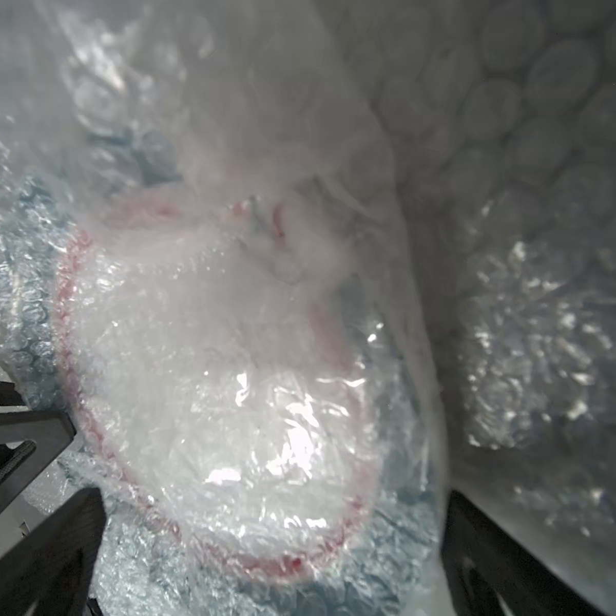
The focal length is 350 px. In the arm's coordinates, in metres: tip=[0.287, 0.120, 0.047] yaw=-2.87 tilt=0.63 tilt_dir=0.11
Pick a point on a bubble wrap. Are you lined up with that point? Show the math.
Bubble wrap: at (108, 272)
Going straight down, the gripper lands at: (315, 459)
Error right in the image ≈ -0.085 m
Error up in the image ≈ 0.046 m
Image right, in the arm's axes = (cos(yaw), sin(yaw)) = (cos(-2.87), sin(-2.87)) = (-0.963, -0.268)
Image up, in the arm's axes = (-sin(yaw), cos(yaw)) = (0.268, -0.963)
Move = error right × image right + error up × image up = -0.085 × (-0.963, -0.268) + 0.046 × (0.268, -0.963) = (0.094, -0.022) m
New position = tip + move = (0.287, 0.120) + (0.094, -0.022) = (0.381, 0.098) m
Length of the move = √(0.094² + (-0.022)²) = 0.097 m
Lined up (within 0.02 m)? 0.097 ≥ 0.02, so no
